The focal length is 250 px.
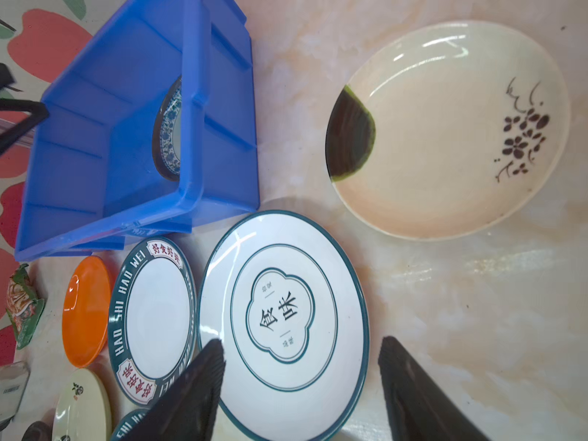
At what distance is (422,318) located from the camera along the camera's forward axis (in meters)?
0.17

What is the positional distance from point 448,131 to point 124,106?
471mm

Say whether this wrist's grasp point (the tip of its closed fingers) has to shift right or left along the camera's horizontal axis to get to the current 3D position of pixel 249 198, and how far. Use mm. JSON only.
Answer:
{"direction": "left", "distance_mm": 46}

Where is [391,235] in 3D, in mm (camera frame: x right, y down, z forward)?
(70, 10, 175)

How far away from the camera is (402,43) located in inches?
7.37

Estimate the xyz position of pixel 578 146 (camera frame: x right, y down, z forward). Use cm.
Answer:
(17.3, -4.2, 14.2)

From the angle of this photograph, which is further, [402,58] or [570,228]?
[402,58]

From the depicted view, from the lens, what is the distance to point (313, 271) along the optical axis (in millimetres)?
222

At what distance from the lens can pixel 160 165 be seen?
1.073 feet

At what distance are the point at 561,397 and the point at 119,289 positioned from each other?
448mm

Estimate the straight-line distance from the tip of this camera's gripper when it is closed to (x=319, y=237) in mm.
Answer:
119

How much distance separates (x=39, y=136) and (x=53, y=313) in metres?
0.32

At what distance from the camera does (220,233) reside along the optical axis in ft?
0.95

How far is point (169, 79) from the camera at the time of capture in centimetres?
36.7

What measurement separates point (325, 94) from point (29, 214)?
43.3 centimetres

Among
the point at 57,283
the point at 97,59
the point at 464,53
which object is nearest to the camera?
the point at 464,53

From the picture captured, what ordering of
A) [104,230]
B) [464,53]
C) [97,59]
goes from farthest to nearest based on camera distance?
[97,59], [104,230], [464,53]

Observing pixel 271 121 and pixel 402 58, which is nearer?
pixel 402 58

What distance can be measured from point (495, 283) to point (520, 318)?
0.02 meters

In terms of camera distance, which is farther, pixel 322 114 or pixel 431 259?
pixel 322 114

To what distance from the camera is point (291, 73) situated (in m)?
0.26

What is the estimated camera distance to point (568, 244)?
0.459ft

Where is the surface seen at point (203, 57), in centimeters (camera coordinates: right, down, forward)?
(-7.1, -12.0, 19.2)

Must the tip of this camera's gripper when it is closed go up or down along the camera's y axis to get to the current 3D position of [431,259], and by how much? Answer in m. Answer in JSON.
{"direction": "up", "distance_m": 0.021}

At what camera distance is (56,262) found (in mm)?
516

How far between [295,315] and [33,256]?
34.1 centimetres

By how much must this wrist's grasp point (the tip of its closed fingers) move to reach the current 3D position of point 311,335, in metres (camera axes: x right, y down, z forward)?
(0.014, 0.046, 0.120)
